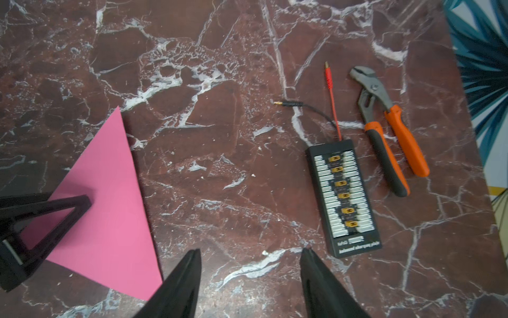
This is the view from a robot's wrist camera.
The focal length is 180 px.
Question: Give the lateral move that would center the gripper on the small circuit board at pixel column 352, row 233.
Answer: right by 13.7 centimeters

Question: What advance is still needed to bring the fingertips level with the paper at pixel column 106, row 248?
Answer: 9.7 centimeters

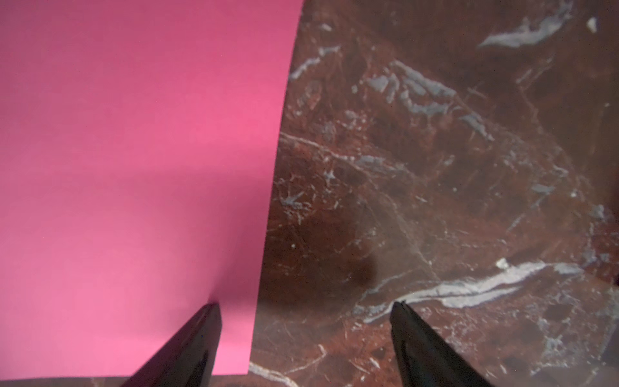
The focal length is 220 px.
Question: Give the lateral move that would center the gripper on the pink sheet at pixel column 142, row 89.
Answer: left by 5.2 centimeters

Question: What advance is still needed to bring the fingertips level with the pink sheet at pixel column 142, row 89?
Answer: 1.2 centimeters

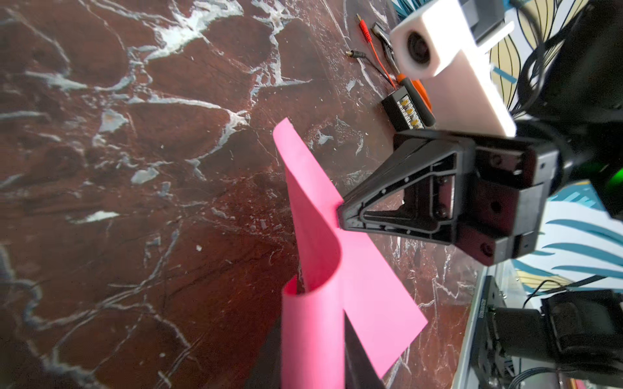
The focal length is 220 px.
Question: Give the lateral move that would center the gripper on the paper at pixel column 379, row 307.
Answer: right by 4.6 centimeters

Question: What advance is still needed to bring the fingertips level with the paper at pixel column 379, row 307?
Answer: 3.5 centimeters

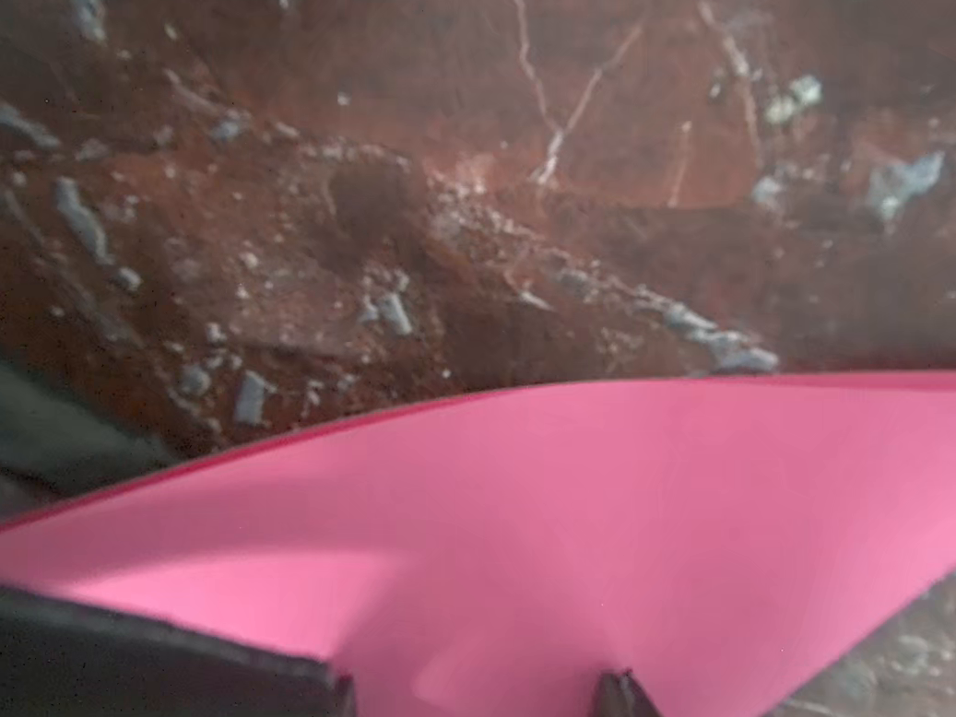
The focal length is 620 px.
Question: Give the lateral move that would center the gripper on the paper at pixel column 494, row 546.
Answer: right by 0.3 centimeters

Question: What advance is still needed to bring the fingertips level with the paper at pixel column 494, row 546?
Answer: 0.7 centimeters

